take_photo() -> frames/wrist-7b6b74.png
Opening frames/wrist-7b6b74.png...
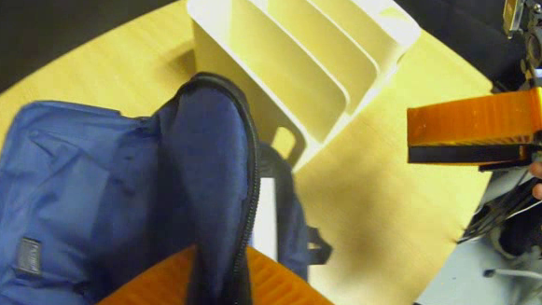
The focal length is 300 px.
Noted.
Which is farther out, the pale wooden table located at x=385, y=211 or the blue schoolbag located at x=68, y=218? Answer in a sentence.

The pale wooden table sits farther back.

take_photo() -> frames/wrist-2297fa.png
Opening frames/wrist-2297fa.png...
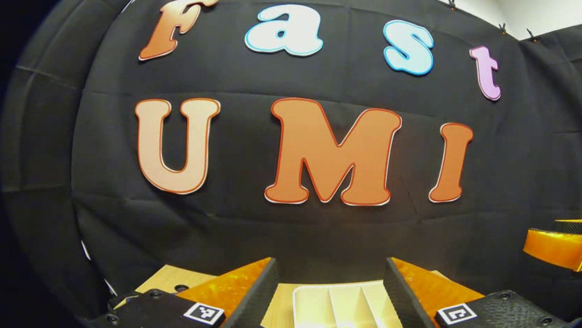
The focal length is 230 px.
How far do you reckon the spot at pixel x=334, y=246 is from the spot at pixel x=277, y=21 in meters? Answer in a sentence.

They're about 0.817 metres apart.

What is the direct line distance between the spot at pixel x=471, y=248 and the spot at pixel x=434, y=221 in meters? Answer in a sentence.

It comes to 0.300 metres.

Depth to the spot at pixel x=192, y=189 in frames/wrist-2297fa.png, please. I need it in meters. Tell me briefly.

Roughly 0.597 metres from the viewpoint.

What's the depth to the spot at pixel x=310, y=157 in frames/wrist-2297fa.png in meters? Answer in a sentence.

I'd estimate 0.579 metres.

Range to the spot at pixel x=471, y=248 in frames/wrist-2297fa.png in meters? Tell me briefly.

Maybe 0.617 metres.

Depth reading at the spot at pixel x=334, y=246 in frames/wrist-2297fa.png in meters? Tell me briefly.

0.667 metres from the camera.

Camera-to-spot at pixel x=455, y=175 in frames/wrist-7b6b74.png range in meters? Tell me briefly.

Close to 0.488 metres.

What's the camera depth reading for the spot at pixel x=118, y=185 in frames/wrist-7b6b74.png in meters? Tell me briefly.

0.309 metres.

